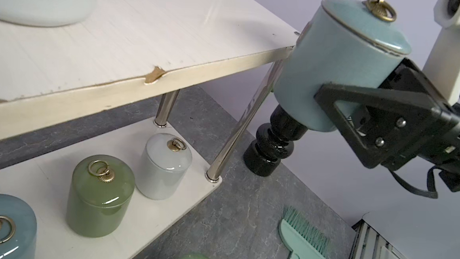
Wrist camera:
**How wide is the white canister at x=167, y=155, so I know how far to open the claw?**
6.8 cm.

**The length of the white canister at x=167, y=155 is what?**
9.8 cm.

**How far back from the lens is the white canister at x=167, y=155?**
39.2 cm.

